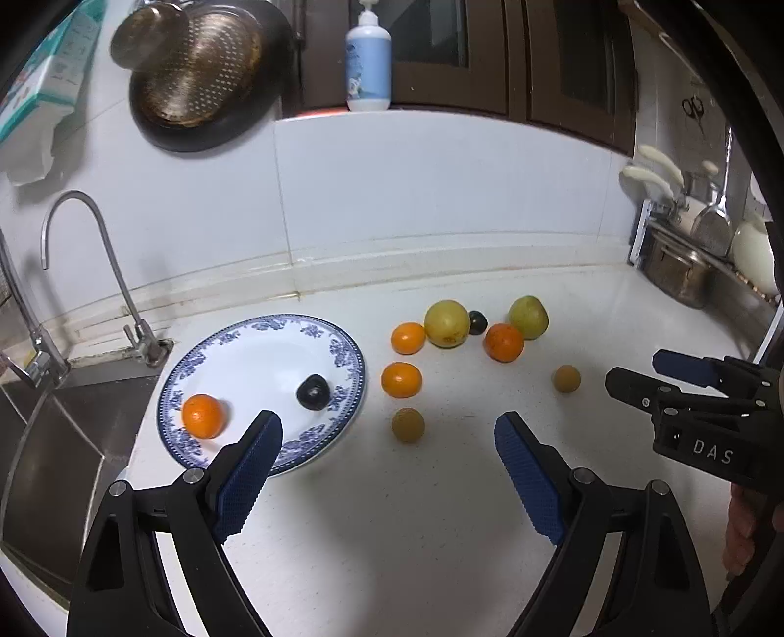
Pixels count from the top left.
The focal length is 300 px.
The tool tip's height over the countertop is 100 millimetres.
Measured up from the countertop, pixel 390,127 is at 224 millimetres.
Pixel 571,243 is 46 millimetres above the countertop.
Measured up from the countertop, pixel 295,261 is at 46 millimetres.
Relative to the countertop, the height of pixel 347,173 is 163 millimetres.
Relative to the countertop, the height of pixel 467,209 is 102 millimetres.
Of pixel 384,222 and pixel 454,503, pixel 384,222 is higher.
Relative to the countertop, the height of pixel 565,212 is 104 millimetres.
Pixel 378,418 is 0 millimetres above the countertop.
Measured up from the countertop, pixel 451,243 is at 49 millimetres.
